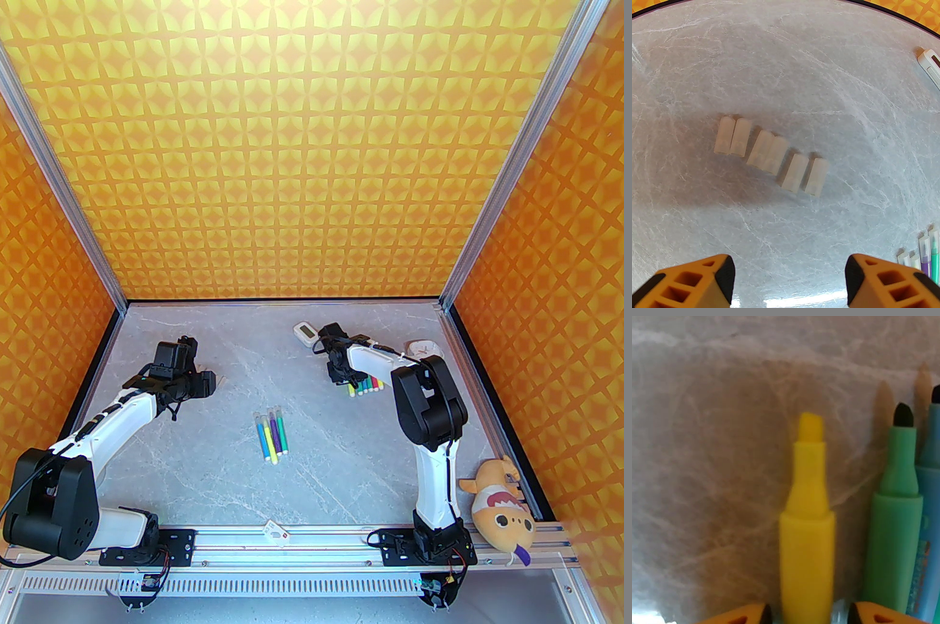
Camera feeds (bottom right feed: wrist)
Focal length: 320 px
Q1. Which way and how far, on each of its three axes, should the hand travel to reach the uncapped yellow pen at 806,518? I need it in mm. Reply in plain English.
A1. 1 mm left, 32 mm up and 5 mm forward in the gripper frame.

